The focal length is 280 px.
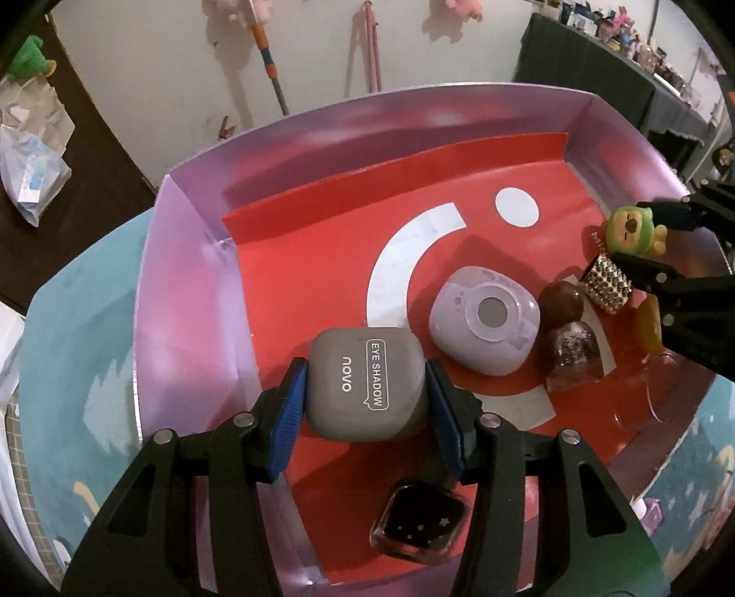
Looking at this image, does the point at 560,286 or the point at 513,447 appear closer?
the point at 513,447

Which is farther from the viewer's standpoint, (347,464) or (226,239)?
(226,239)

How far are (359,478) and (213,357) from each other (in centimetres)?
8.7

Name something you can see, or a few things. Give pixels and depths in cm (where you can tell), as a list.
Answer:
- grey eye shadow case (363,391): 10.2 cm
- lilac-walled box (193,294): 11.7 cm
- teal cloth (78,349)
- mop handle (267,57)
- brown ball (563,299): 11.4 cm
- lilac compact (485,317): 11.3 cm

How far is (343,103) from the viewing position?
11.9 cm

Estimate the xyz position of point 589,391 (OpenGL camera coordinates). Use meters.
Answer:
(0.124, -0.054, -0.113)

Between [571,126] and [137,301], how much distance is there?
0.996ft

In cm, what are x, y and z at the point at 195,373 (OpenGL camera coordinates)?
(-7.0, -3.3, -9.9)

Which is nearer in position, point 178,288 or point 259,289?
point 178,288

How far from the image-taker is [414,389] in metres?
0.10

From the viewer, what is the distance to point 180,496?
46mm

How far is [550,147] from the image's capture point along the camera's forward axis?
163 millimetres

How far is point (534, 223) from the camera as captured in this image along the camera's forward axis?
15.6 cm

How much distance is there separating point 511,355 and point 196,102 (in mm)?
1202

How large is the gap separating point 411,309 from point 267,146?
113 millimetres

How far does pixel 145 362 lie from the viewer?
0.07 m

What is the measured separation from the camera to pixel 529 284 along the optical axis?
0.468ft

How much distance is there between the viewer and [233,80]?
28.77 inches
